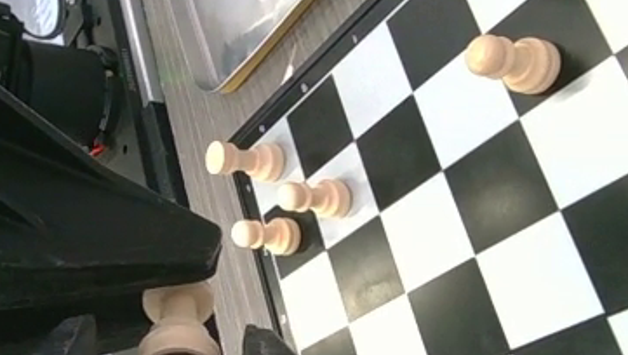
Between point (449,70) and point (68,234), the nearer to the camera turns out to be point (68,234).
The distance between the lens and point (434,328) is 26.2 cm.
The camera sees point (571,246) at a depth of 22.9 cm.
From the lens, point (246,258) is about 37.2 cm away.
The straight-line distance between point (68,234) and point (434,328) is 15.8 cm.
